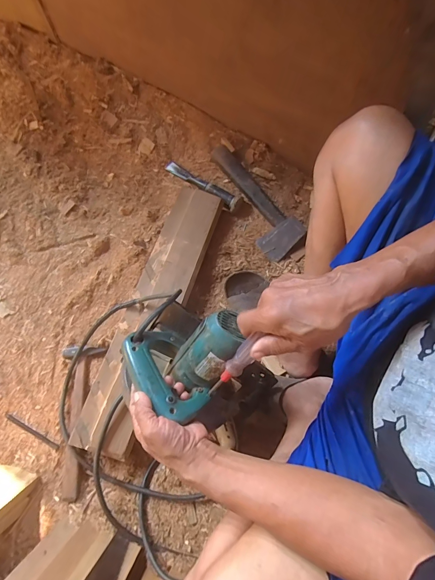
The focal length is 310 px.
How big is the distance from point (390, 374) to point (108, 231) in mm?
677

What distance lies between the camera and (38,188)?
0.820 meters

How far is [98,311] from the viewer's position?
2.345 ft

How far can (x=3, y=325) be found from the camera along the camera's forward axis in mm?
686

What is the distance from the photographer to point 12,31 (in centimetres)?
94.9

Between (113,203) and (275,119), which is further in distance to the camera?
(113,203)

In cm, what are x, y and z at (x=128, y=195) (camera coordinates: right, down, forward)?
(-23.3, -24.7, 82.5)

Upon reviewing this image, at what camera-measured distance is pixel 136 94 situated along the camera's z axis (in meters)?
0.869

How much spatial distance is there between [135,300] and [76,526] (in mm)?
411

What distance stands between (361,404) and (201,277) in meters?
0.443

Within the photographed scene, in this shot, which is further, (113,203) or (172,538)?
(113,203)

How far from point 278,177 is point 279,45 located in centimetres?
28.2

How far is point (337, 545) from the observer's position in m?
0.309

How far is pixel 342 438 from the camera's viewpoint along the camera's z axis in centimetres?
41.5

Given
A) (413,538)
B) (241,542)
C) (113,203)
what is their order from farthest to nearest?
(113,203), (241,542), (413,538)

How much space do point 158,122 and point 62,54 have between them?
38.5cm

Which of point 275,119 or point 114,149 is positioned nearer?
point 275,119

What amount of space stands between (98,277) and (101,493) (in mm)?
433

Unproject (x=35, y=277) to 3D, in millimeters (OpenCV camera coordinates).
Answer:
(-425, -29, 732)

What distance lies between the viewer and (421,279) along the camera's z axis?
1.110 feet

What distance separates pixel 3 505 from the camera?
0.514m

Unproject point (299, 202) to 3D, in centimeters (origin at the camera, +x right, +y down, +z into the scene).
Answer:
(20.9, -22.2, 80.5)

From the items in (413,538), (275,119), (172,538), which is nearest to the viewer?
(413,538)
